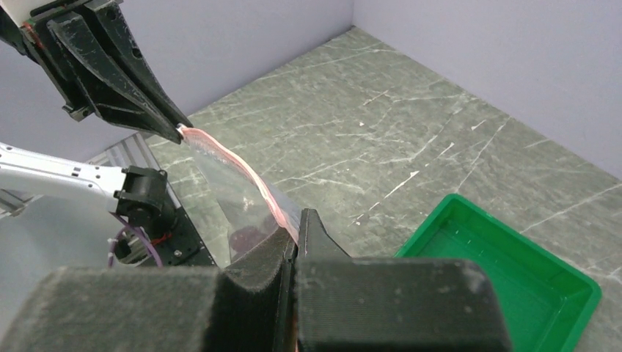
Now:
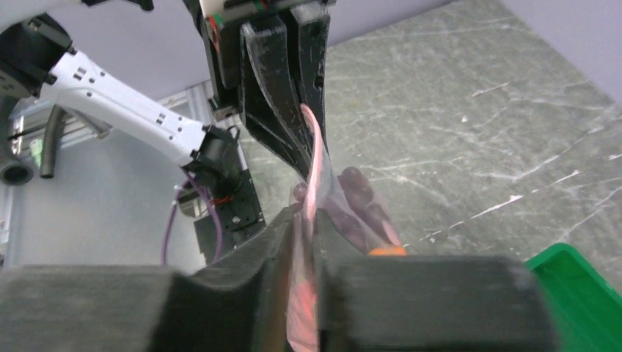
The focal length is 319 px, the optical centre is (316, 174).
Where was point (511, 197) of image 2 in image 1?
[411, 174]
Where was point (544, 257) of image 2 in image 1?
[440, 208]
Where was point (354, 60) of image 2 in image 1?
[261, 96]
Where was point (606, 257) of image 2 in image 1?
[487, 199]
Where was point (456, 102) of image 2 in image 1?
[352, 112]
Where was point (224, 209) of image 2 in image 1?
[163, 247]
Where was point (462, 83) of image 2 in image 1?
[353, 97]
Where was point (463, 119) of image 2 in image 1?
[361, 124]
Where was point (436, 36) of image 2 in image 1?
[325, 65]
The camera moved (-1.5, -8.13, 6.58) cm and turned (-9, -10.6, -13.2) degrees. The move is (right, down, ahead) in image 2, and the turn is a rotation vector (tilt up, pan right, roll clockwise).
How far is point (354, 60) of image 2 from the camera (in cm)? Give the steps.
Match in image 1: (261, 96)
Lens distortion: small
With the camera's turn undone = (261, 96) rotated by (9, 10.6, 13.2) degrees = (345, 37)
Shift in y = 37 - 60 = -23 px
Pixels from centre = 37 - 174 = -137 px
Depth = (focal length * move down - pixels from centre * move ahead) / shift = (319 * (-8.13) - (-137) * 6.58) / (-23) = (-2593.47 - (-901.46)) / (-23) = -1692.01 / (-23) = 73.6 cm
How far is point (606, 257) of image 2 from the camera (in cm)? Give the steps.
Match in image 1: (487, 199)
Lens distortion: small
With the camera's turn undone = (487, 199) rotated by (9, 10.6, 13.2) degrees = (563, 199)
Shift in y = 199 - 257 = -58 px
Pixels from centre = 199 - 174 = 25 px
Depth = (focal length * move down - pixels from centre * move ahead) / shift = (319 * (-8.13) - 25 * 6.58) / (-58) = (-2593.47 - 164.5) / (-58) = -2757.97 / (-58) = 47.6 cm
